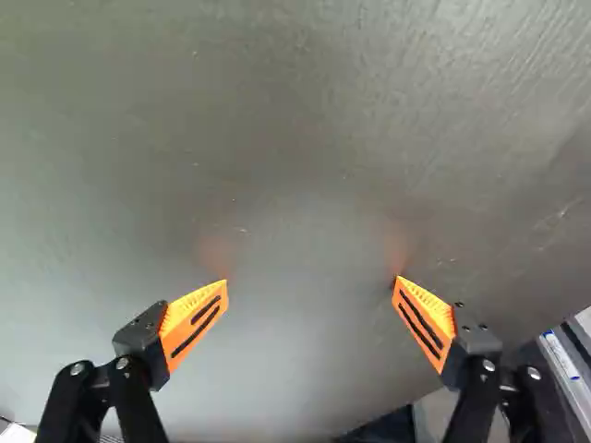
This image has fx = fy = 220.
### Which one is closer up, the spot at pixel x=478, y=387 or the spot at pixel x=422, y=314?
Looks like the spot at pixel x=478, y=387.

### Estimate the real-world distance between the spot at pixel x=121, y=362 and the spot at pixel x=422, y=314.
approx 0.160 meters

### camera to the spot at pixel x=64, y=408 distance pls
0.079 meters or so.

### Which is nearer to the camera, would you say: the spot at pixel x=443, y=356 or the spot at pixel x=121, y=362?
The spot at pixel x=121, y=362 is closest.

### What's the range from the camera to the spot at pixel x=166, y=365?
About 0.113 meters from the camera.

